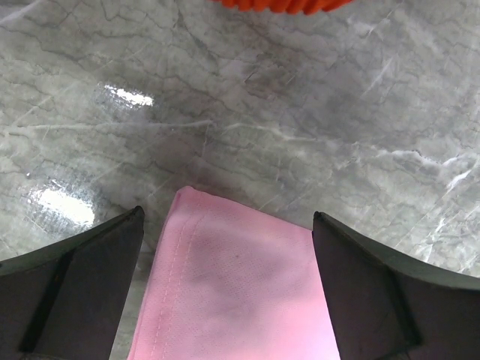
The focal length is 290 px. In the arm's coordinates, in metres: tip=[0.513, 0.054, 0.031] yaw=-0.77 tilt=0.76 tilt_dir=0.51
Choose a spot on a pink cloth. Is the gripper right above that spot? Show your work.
Pink cloth: at (234, 292)
Spot straight below the gripper: (222, 211)
Offset right in the picture ~ 0.008 m
Offset up in the picture ~ -0.050 m
Picture right, in the arm's axes = (cos(yaw), sin(yaw)) = (cos(-0.77), sin(-0.77)) = (0.718, -0.696)
Picture up, in the arm's axes = (-sin(yaw), cos(yaw)) = (0.696, 0.718)
Move = offset right * picture right + offset up * picture up = 0.008 * (0.718, -0.696) + (-0.050) * (0.696, 0.718) = (-0.029, -0.041) m
Target = tip + move = (0.513, 0.054) + (-0.029, -0.041) = (0.484, 0.013) m
Distance to move = sqrt((-0.029)**2 + (-0.041)**2) = 0.050 m
Lined up (within 0.02 m)? 0.050 >= 0.02, so no
